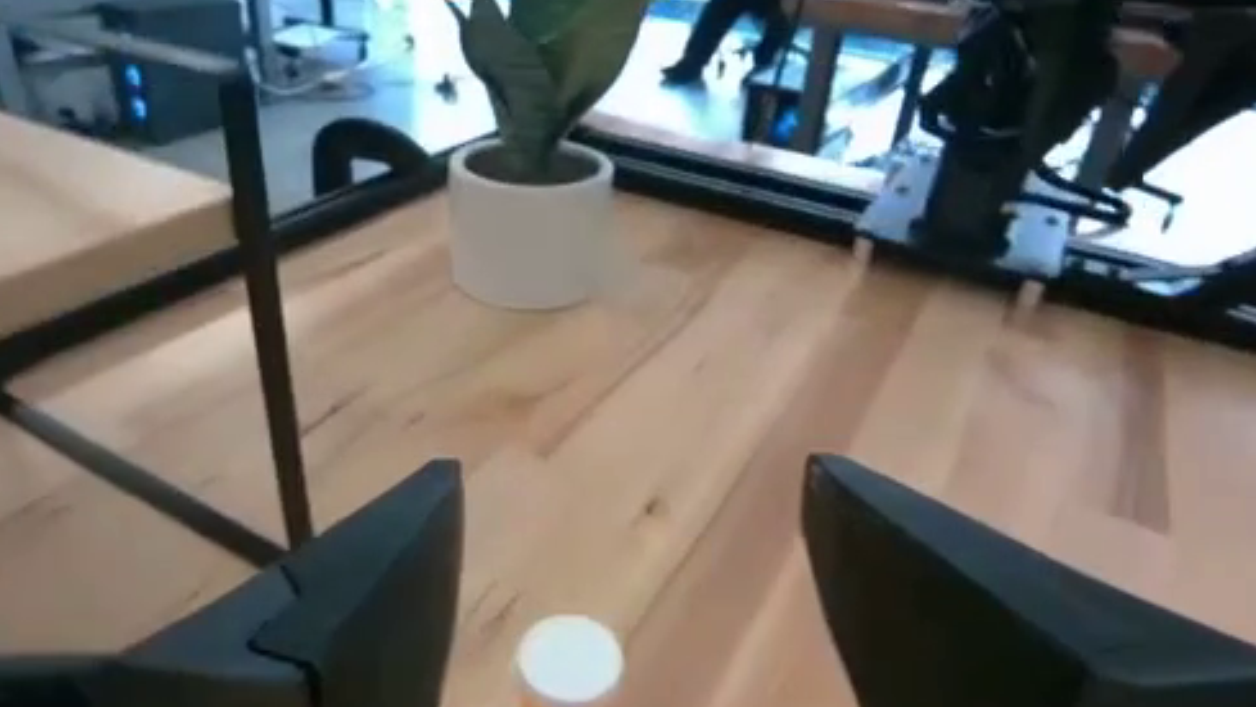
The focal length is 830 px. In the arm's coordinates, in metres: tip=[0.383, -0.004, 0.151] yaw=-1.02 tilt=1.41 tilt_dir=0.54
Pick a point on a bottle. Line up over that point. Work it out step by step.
Bottle: pixel (566, 703)
Spot straight below the gripper: below the image
Offset right in the image ≈ 0.001 m
Offset up in the image ≈ 0.044 m
Image right, in the arm's axes = (cos(yaw), sin(yaw)) = (cos(-1.02), sin(-1.02)) = (0.523, -0.852)
Image up, in the arm's axes = (-sin(yaw), cos(yaw)) = (0.852, 0.523)
Move = offset right · image right + offset up · image up = 0.001 · (0.523, -0.852) + 0.044 · (0.852, 0.523) = (0.038, 0.022) m
New position = tip + move = (0.383, -0.004) + (0.038, 0.022) = (0.421, 0.018) m
Distance to move = √(0.038² + 0.022²) = 0.044 m
Lined up to begin with (within 0.02 m)? 0.044 ≥ 0.02, so no
